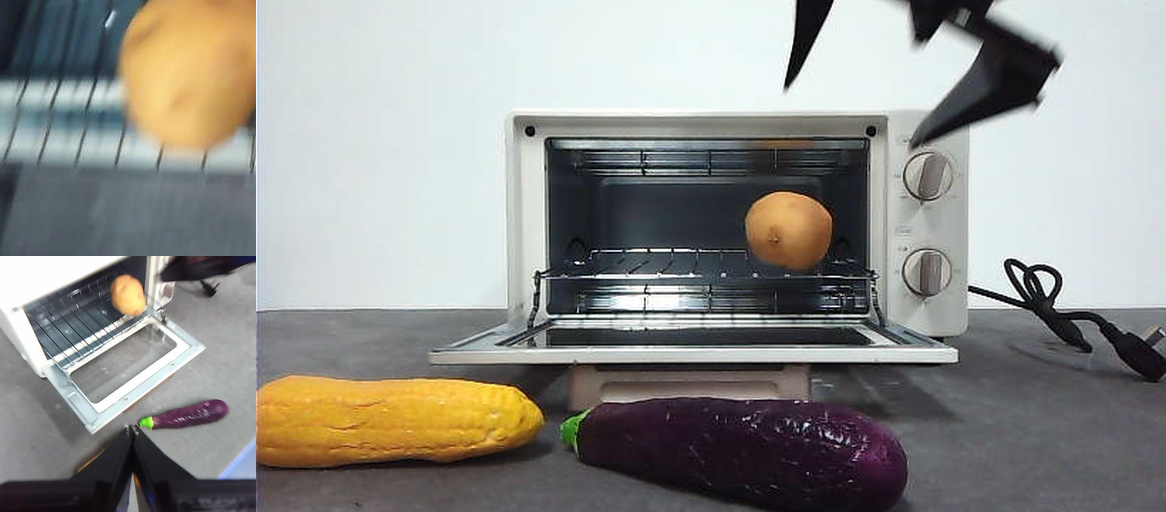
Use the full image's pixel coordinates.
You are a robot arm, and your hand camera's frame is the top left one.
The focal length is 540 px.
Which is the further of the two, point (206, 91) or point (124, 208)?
point (124, 208)

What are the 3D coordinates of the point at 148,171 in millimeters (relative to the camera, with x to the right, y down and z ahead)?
(13, 27, 345)

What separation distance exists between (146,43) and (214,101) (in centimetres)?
3.5

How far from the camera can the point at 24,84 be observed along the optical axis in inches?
13.25

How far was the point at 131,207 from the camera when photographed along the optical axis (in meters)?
0.34

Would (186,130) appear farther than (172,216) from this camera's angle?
No

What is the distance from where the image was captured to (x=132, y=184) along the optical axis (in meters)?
0.35

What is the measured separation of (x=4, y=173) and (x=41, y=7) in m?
0.12

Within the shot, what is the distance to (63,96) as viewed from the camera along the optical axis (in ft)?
1.12

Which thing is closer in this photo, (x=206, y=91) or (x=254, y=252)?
(x=206, y=91)

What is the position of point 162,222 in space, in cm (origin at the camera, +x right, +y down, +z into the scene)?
(2.1, 5.7, 32.9)

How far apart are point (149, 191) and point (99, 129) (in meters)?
0.06

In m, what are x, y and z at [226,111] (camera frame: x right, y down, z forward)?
(0.037, -0.006, 0.201)

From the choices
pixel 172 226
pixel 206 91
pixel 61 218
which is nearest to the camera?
pixel 206 91

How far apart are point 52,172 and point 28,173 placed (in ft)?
0.07

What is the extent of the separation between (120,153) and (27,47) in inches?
4.37

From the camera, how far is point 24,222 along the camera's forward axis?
375 mm

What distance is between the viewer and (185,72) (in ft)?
0.64

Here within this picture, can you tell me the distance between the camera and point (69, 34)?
39.3 cm

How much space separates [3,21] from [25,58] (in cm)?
3.1

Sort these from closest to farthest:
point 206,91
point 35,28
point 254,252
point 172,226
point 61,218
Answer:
point 206,91 → point 254,252 → point 172,226 → point 61,218 → point 35,28

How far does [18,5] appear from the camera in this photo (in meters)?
0.41

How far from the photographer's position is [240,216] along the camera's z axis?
0.31 meters
